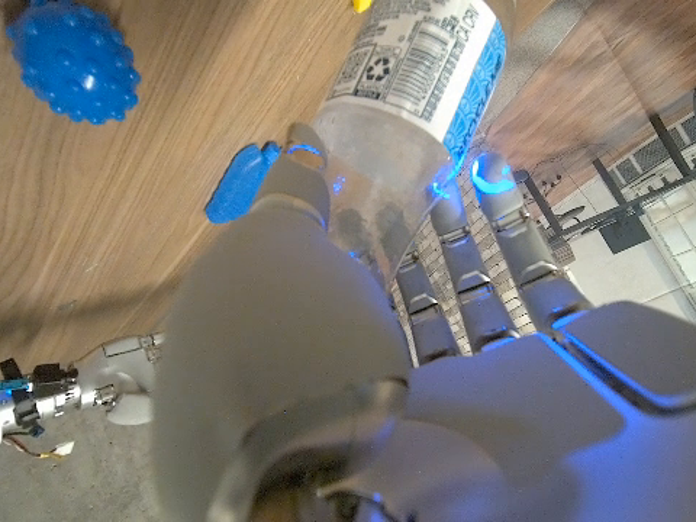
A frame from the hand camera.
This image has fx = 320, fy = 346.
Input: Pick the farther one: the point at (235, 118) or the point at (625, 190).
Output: The point at (625, 190).
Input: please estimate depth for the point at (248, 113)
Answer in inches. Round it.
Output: Around 15 in.
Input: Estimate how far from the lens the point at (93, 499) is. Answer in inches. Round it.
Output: Around 30 in.
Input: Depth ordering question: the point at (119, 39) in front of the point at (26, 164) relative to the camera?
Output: Yes.
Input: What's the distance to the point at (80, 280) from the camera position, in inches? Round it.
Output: Around 18 in.
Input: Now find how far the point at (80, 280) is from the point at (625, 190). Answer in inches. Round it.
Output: Around 35 in.
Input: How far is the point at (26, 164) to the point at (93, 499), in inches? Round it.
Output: Around 33 in.
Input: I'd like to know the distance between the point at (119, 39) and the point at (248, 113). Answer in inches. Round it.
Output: Around 7 in.
